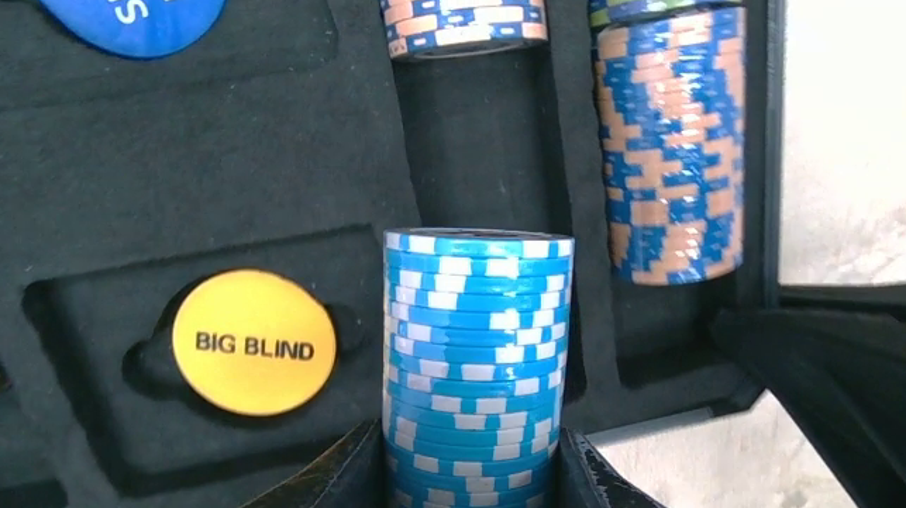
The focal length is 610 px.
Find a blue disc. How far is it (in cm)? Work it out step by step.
Position in the image: (464, 266)
Edges: (384, 260), (570, 269)
Size in pixels = sqrt((570 - 384)**2 + (269 - 260)**2) = 186 px
Physical size ~ 3.7 cm
Distance from the camera = focal length * physical size / size in pixels = 610 * 3.7 / 186 = 12.1 cm
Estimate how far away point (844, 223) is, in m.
0.251
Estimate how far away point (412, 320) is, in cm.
11.9
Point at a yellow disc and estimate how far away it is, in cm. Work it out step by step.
Position in the image: (252, 329)
Edges: (180, 306), (326, 379)
Size in pixels = sqrt((326 - 180)**2 + (379 - 306)**2) = 163 px
Physical size ~ 4.8 cm
Distance from the camera = focal length * physical size / size in pixels = 610 * 4.8 / 163 = 18.0 cm
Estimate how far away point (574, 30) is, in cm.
15.5
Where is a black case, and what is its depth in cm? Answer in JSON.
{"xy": [120, 178], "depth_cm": 14.8}
